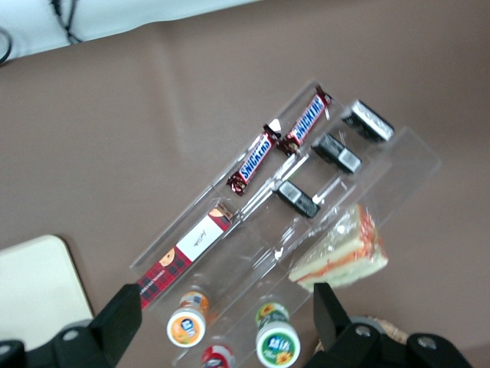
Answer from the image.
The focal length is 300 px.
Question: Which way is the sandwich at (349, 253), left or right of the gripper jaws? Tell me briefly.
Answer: right

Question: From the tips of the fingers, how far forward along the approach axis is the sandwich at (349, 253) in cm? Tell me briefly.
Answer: 20.1 cm more.

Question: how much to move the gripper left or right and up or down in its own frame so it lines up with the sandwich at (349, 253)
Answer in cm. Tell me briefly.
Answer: Shift 13.3 cm to the right and 5.7 cm down.

